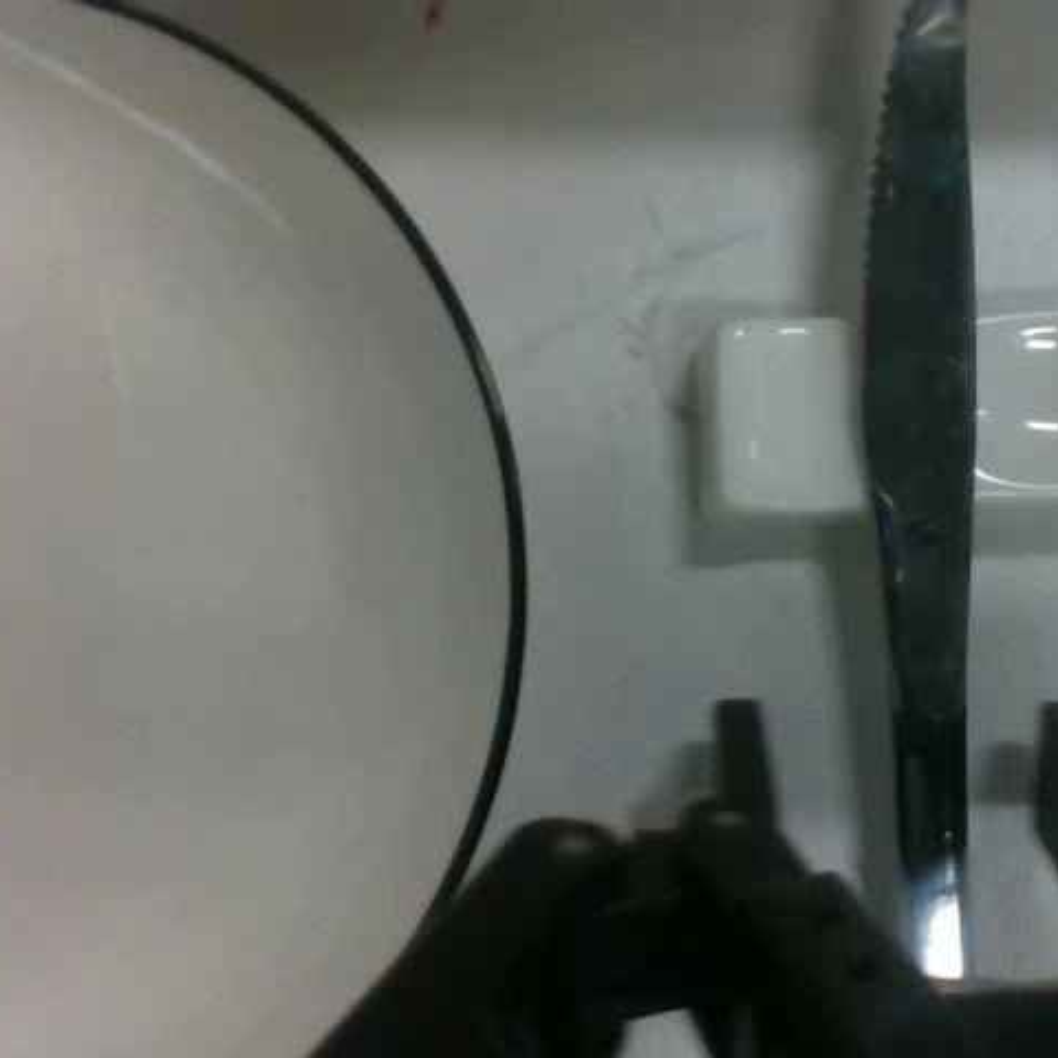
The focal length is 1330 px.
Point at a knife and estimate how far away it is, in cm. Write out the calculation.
Location: (922, 444)
Opposite edges: (869, 488), (973, 488)
Apparent size = 973 - 869 = 104 px
Real size ≈ 1.5 cm
Depth = focal length × real size / apparent size = 1330 × 1.5 / 104 = 19.2 cm
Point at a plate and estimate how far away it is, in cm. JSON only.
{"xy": [197, 552], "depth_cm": 20.5}
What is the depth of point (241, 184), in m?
0.21
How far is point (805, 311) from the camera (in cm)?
21.5
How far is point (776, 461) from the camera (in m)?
0.20
